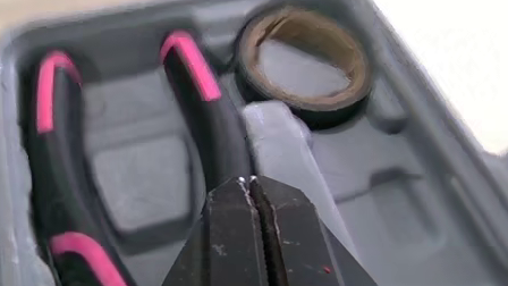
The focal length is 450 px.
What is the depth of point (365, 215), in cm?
11.7
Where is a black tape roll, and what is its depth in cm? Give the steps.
Location: (304, 30)
Endpoints: (239, 35), (368, 93)
Size in the image = √((368 - 239)² + (93 - 35)²) = 141 px
Actual size ≈ 4.3 cm
Depth = focal length × actual size / size in the image = 450 × 4.3 / 141 = 13.7 cm
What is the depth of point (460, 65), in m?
0.15
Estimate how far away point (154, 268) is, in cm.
11.0
